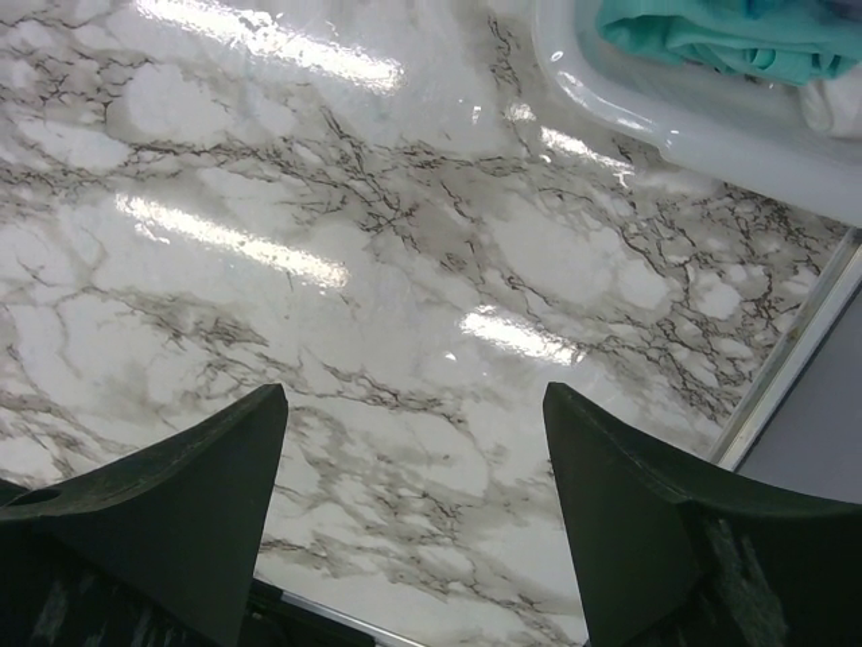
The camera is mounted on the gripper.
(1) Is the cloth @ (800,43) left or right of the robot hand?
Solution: right
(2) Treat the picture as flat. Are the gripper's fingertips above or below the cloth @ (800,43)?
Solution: Below
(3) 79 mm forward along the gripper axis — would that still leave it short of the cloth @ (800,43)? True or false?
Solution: True
